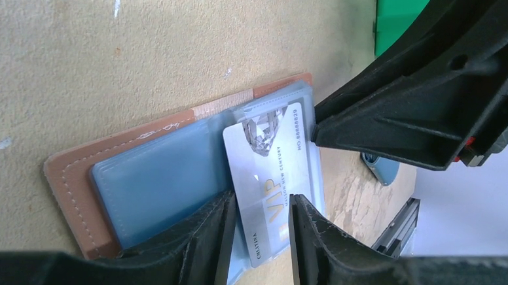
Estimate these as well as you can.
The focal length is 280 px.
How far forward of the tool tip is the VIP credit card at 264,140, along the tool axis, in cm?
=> Along the gripper's pointing direction, the VIP credit card at 264,140 lies ahead of the fingertips by 2.4 centimeters.
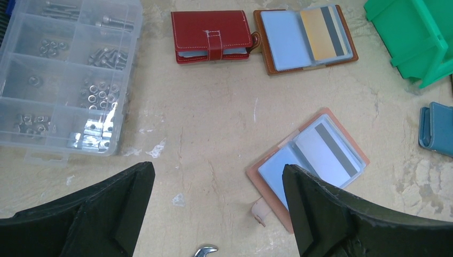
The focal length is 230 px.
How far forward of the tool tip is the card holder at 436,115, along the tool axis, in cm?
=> Along the gripper's pointing direction, the card holder at 436,115 lies ahead of the fingertips by 17.5 centimeters.
